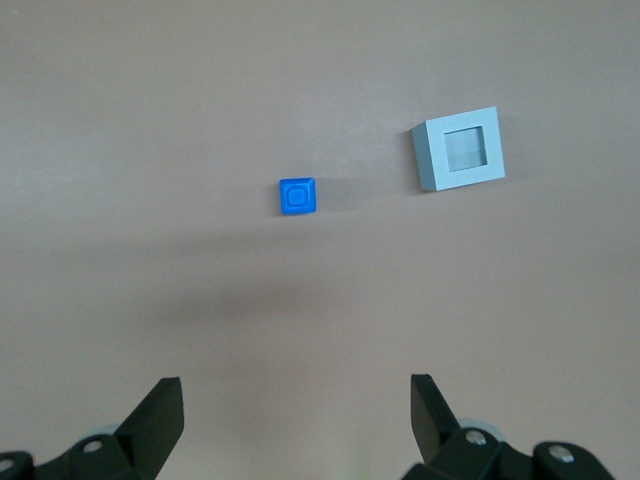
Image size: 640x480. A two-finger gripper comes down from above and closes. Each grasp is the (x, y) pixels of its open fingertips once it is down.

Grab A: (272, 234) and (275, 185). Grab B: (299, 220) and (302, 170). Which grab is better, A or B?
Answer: B

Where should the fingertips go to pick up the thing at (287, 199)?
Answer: [[273, 196], [323, 194]]

